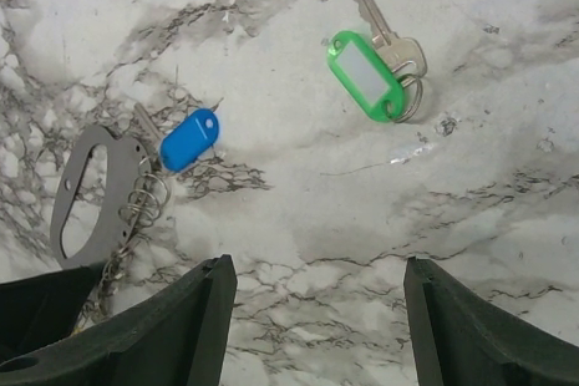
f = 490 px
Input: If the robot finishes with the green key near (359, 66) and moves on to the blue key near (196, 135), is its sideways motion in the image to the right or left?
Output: left
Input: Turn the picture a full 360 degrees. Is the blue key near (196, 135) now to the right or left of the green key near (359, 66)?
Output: left
